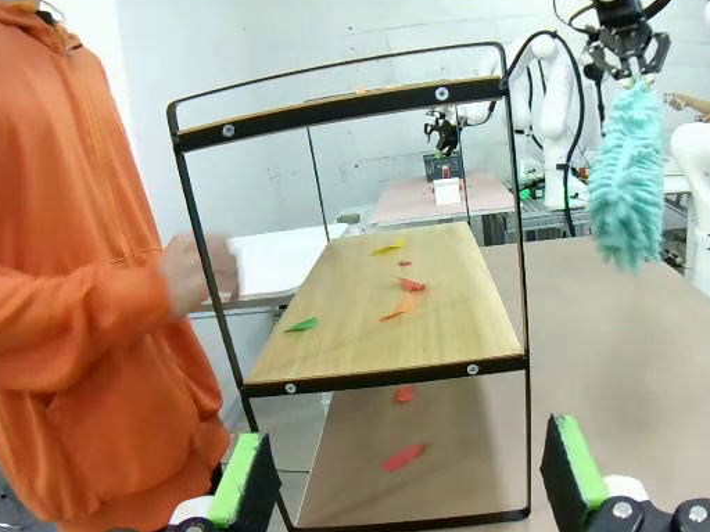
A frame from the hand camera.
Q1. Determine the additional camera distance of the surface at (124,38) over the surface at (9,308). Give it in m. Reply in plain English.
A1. Approximately 1.348 m.

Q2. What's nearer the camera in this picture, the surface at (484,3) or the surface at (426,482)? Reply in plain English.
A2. Closer: the surface at (426,482)

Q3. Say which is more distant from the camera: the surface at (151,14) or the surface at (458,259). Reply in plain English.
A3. It's the surface at (151,14).

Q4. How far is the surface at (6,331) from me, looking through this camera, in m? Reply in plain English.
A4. About 0.358 m.

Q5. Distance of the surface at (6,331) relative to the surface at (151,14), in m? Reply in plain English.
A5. approx 2.055 m

